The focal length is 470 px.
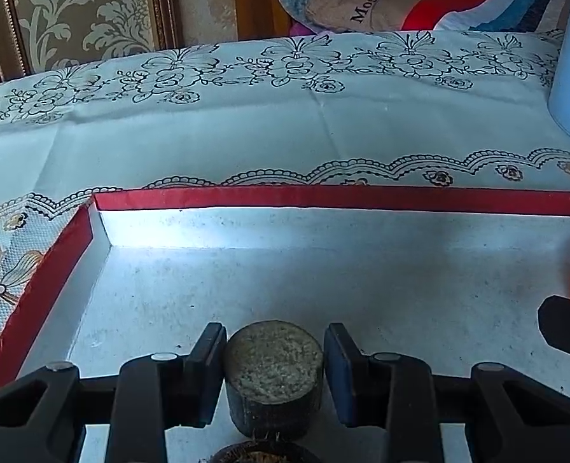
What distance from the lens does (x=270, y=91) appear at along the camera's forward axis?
15.07 inches

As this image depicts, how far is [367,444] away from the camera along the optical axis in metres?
0.161

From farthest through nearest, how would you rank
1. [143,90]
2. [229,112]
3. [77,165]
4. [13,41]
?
[13,41] → [143,90] → [229,112] → [77,165]

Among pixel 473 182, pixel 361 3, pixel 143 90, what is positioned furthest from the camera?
pixel 361 3

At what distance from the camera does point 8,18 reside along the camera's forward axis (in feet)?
2.047

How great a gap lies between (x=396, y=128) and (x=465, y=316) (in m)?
0.172

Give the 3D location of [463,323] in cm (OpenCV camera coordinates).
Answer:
(7.9, 4.1, 19.9)

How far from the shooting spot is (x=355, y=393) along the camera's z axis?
10.2 cm

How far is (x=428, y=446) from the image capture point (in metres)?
0.068

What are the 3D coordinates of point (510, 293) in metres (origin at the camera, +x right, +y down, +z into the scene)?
(0.108, 0.030, 0.209)

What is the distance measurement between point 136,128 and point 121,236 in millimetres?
139

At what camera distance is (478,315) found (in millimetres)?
202

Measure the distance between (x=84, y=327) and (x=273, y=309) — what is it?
0.287 feet

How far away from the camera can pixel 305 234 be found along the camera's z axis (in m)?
0.232

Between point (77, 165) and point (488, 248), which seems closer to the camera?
point (488, 248)

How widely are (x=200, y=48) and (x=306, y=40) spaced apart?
0.115m

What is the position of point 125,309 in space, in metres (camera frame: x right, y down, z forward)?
(-0.074, 0.036, 0.211)

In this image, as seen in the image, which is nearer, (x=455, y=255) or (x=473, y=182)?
(x=455, y=255)

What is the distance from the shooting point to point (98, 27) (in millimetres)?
778

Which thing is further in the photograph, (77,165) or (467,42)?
(467,42)

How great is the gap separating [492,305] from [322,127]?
184mm

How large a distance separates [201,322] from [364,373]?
0.114 m

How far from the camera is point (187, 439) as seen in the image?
0.542 ft
